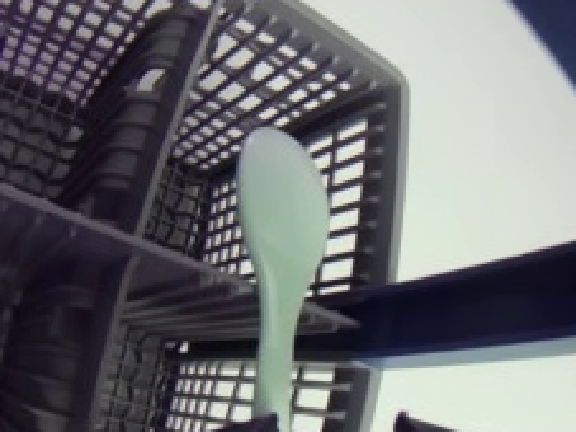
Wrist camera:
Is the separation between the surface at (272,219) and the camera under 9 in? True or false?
True.
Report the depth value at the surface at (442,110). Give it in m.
It's roughly 0.36 m from the lens.
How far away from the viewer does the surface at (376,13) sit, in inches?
The camera is 14 in from the surface at (376,13).
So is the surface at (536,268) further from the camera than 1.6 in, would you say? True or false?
True.
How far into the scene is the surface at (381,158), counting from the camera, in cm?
It's 16 cm away.
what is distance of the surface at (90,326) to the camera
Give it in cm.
13 cm.
